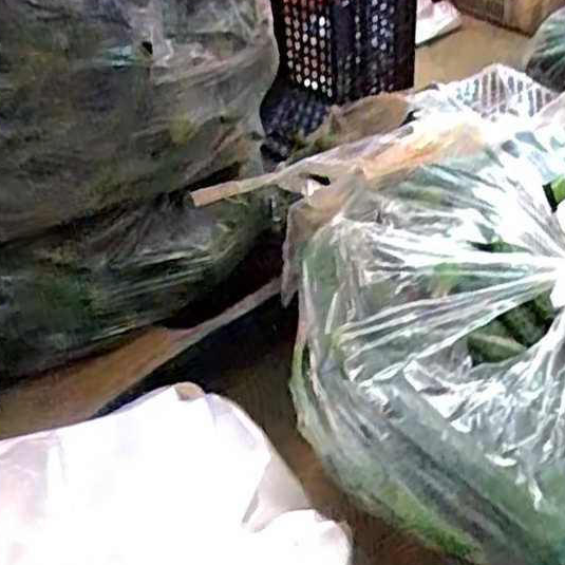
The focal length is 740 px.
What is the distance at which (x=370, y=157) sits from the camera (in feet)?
2.52

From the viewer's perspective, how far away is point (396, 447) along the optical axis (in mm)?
576

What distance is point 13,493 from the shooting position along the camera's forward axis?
2.473ft

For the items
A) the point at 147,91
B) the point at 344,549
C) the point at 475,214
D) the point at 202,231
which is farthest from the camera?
the point at 202,231

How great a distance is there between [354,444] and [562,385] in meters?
0.17

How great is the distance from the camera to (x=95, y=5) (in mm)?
686

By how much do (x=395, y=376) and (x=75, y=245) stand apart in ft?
1.32

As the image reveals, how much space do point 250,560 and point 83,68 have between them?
0.46 meters

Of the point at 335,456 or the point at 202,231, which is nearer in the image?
the point at 335,456

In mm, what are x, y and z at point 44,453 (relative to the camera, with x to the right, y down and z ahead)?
(-234, 169, 753)

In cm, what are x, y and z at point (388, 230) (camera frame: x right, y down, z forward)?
(9.6, -4.7, 66.8)

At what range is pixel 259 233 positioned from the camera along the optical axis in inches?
39.15

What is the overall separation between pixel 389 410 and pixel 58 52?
44.0 centimetres

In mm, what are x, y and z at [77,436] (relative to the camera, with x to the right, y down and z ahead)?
(-204, 154, 759)

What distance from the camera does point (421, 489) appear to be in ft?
1.89

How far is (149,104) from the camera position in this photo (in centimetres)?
75.2

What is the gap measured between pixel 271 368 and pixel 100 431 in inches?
9.70

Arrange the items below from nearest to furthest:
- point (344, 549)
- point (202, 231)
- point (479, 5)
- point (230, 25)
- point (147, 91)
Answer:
point (344, 549) < point (147, 91) < point (230, 25) < point (202, 231) < point (479, 5)

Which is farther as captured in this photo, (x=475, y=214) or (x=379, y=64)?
(x=379, y=64)

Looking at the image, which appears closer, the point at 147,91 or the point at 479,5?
the point at 147,91

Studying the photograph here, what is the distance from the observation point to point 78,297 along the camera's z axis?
849mm

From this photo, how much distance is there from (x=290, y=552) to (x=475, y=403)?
7.58 inches

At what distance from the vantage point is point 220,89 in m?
0.86
